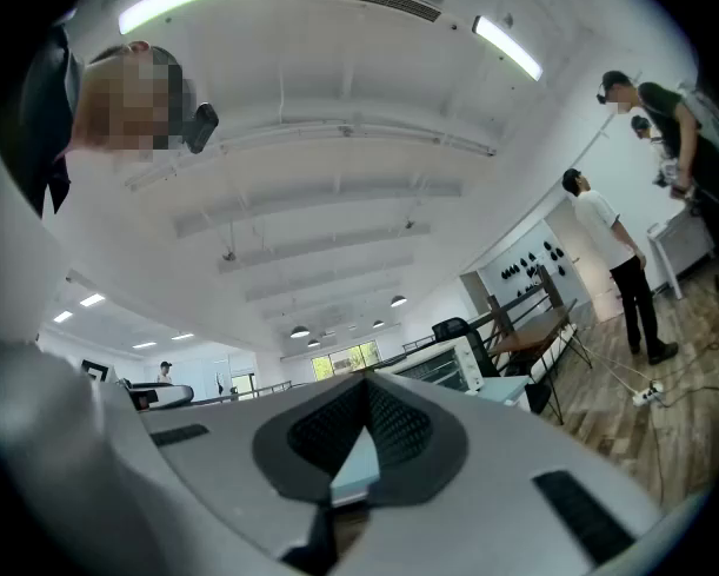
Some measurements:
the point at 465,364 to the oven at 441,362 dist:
0.1 m
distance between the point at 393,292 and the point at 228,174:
6.7 m
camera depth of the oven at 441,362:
0.7 m
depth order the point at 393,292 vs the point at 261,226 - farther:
the point at 393,292
